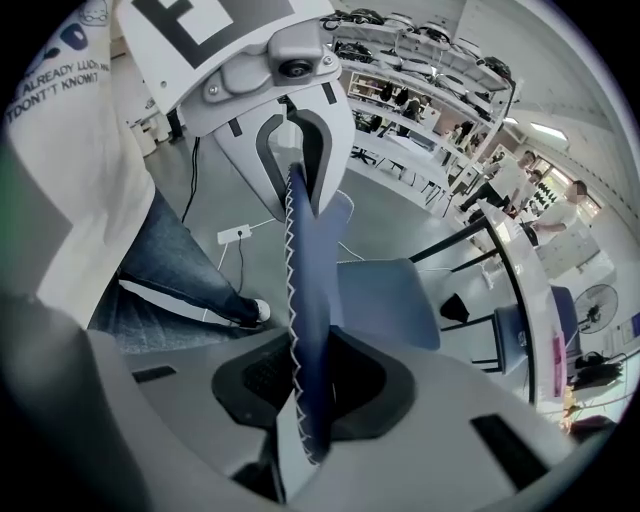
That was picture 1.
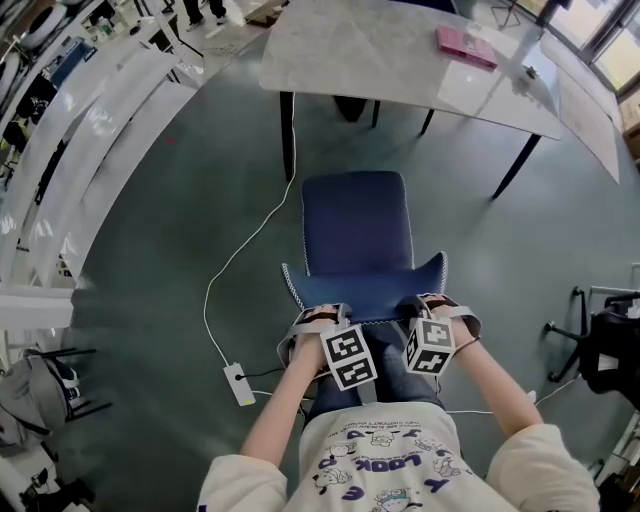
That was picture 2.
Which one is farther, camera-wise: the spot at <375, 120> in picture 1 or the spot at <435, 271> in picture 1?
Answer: the spot at <375, 120> in picture 1
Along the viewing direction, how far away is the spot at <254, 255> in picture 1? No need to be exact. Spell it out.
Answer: one hundred four centimetres
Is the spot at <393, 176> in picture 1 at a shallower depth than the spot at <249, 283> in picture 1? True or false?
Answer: false
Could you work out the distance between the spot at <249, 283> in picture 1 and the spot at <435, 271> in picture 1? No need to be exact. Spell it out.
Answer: one hundred fifty-five centimetres
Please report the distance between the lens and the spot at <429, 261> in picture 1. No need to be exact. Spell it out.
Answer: one hundred twenty-three centimetres
